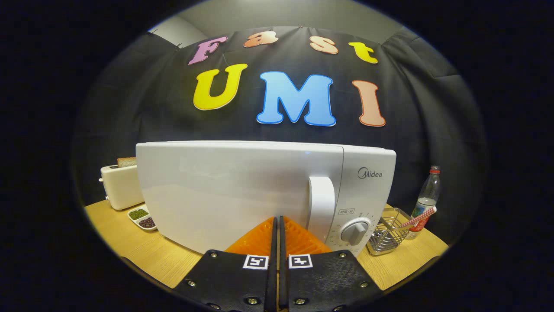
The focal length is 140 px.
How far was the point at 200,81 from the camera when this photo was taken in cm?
57.5

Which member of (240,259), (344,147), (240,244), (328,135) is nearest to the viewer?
(240,259)

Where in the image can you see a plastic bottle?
(426, 199)

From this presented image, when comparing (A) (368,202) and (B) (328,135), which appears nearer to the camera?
(A) (368,202)

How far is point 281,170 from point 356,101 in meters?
0.634

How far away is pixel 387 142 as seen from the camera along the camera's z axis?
53.0cm

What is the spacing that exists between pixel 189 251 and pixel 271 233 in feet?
0.726

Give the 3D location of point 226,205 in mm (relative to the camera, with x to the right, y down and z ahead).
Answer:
(-59, 54, 138)

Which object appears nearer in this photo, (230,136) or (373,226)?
(373,226)

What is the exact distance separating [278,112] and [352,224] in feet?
1.745

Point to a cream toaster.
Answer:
[121,186]

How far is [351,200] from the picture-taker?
0.127m

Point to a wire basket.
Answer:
(389, 235)

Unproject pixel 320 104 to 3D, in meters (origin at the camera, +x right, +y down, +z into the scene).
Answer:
(0.165, -0.280, 0.544)

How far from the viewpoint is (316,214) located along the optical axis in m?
0.114

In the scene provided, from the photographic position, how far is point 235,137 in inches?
22.34

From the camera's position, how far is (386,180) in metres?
0.122

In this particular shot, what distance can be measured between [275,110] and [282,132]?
11.4cm

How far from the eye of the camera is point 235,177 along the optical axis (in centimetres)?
13.2

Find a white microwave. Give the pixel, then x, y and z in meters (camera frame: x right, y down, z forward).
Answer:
(242,191), at (-0.038, 0.034, 0.134)

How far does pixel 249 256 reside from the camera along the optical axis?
0.215 ft

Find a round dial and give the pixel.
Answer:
(355, 230)
